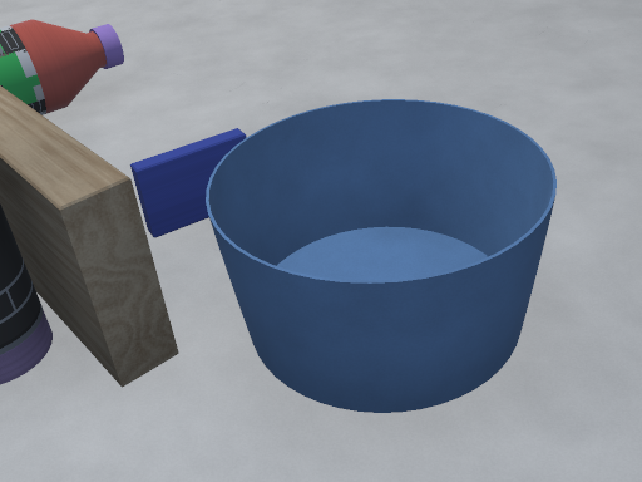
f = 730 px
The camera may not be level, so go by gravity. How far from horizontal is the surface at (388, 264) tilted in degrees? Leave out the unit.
0

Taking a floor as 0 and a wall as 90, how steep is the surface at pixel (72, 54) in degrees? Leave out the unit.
70

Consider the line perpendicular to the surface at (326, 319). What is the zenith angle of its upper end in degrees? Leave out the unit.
84

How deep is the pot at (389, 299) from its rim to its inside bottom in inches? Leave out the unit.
2.6

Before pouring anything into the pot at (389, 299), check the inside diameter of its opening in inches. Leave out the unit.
5.2

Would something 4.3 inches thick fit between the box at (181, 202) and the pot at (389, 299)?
No.

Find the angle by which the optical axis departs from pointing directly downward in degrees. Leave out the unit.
54

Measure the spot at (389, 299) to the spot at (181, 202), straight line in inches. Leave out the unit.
7.1

